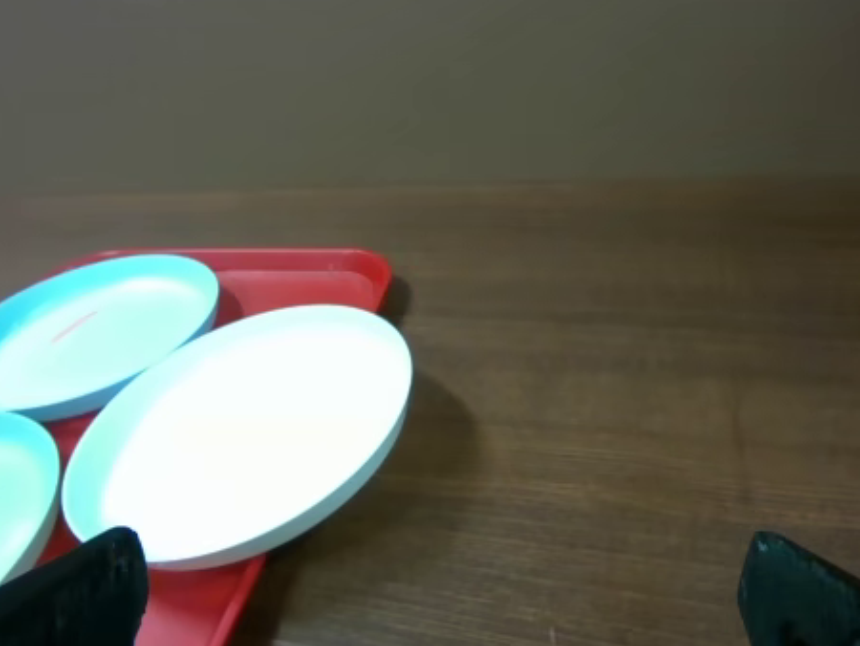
Along the gripper's forward direction, how far do the fingertips have left to the smeared plate at pixel (234, 446)? A rough figure will do. Spell it out. twenty-one centimetres
Sideways, where's the smeared plate at pixel (234, 446) compared to the fingertips? A rough figure will do. Spell it out. left by twelve centimetres
